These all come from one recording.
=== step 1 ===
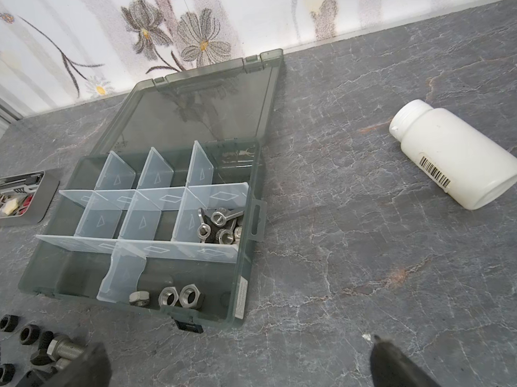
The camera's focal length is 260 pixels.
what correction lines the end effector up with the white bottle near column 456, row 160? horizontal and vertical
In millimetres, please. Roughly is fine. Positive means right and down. (+187, -22)
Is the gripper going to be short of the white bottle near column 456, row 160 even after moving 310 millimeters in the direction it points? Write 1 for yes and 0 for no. 0
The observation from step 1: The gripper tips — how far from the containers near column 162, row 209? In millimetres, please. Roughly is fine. 296
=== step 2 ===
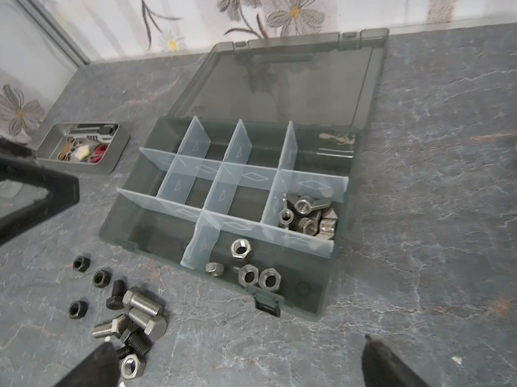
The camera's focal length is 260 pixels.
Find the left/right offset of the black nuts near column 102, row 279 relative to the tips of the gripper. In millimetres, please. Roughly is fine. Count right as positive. -196
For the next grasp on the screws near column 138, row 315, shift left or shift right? left
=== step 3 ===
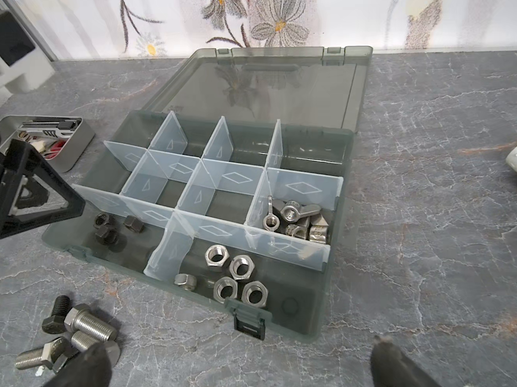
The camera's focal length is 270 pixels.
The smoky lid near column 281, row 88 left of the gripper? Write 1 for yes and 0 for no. 0
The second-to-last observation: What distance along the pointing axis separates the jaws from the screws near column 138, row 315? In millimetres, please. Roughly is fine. 172
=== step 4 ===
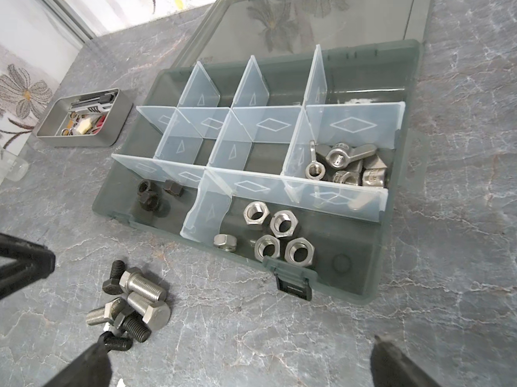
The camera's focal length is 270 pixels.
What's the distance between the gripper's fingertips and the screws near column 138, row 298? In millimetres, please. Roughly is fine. 210
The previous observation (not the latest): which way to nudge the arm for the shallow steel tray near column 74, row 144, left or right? left
